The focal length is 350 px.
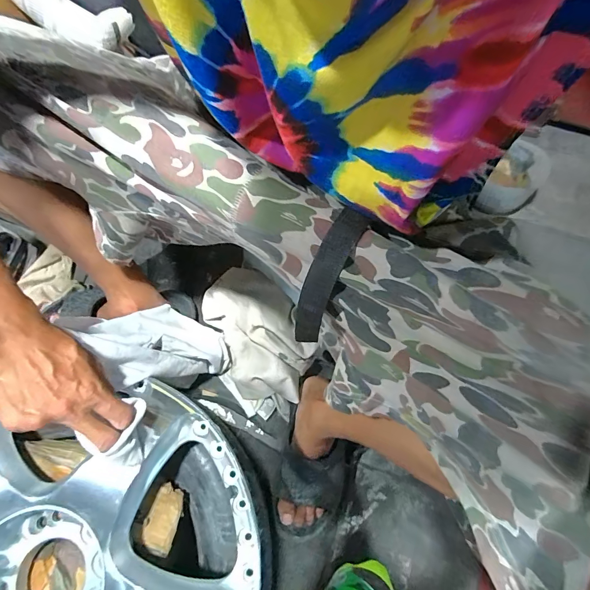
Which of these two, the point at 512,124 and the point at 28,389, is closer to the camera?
the point at 512,124

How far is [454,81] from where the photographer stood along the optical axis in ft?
0.577

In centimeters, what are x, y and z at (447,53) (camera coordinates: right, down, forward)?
(7.6, -12.1, 17.6)

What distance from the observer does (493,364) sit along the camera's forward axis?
23.2 cm

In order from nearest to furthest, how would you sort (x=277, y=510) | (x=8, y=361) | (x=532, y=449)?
1. (x=532, y=449)
2. (x=8, y=361)
3. (x=277, y=510)

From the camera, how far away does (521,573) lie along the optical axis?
0.245 m

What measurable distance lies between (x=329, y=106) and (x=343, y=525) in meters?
0.630

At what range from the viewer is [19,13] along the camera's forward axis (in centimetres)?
72.3

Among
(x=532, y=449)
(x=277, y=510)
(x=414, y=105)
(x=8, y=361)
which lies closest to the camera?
(x=414, y=105)

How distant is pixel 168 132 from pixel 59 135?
0.100 meters

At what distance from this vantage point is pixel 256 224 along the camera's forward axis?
0.964 feet

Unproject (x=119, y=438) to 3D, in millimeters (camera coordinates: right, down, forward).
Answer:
(-174, 142, 348)

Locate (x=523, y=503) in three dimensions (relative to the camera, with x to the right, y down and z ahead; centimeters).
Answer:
(16.0, 14.5, 24.6)

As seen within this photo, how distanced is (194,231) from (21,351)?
0.190 meters

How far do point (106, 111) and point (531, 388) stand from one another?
1.310ft

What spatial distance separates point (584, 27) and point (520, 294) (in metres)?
0.169

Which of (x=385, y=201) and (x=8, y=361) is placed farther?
(x=8, y=361)

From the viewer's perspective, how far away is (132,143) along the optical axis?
0.308 m

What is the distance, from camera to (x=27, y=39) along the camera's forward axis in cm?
33.4

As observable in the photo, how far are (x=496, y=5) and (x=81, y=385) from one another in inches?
15.52

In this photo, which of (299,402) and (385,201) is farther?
(299,402)

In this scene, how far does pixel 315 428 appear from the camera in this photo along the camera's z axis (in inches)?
20.43

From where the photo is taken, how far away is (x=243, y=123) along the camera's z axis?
271mm
